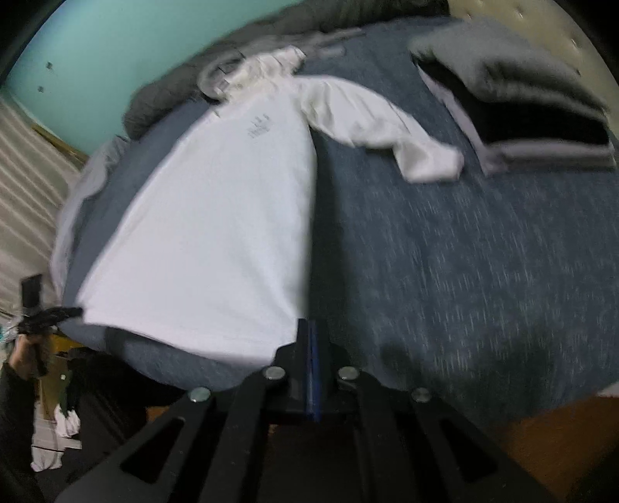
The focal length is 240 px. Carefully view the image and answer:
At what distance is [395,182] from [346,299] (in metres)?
0.147

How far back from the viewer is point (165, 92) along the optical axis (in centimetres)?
79.2

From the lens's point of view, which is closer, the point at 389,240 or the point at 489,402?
the point at 489,402

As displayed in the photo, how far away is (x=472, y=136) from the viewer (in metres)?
0.208

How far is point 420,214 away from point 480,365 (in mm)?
156

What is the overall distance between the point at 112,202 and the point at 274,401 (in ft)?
3.824

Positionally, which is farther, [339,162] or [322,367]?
[339,162]

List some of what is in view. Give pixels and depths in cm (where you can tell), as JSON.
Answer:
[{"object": "blue bed", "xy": [464, 271], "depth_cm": 18.0}, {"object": "white long-sleeved hooded shirt", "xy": [217, 231]}]

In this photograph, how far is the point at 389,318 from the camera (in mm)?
197

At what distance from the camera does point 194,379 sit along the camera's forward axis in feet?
0.886

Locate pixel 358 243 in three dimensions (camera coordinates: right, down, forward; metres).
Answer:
(0.049, -0.024, 0.242)

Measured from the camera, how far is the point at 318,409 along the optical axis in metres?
0.068

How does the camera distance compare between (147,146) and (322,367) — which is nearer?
(322,367)

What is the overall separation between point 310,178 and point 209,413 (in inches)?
11.77

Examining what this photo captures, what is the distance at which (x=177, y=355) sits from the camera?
0.296m

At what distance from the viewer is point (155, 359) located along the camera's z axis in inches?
12.33

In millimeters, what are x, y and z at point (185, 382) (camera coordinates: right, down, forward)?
(-178, 163, 276)

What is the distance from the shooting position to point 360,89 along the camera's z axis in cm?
35.7
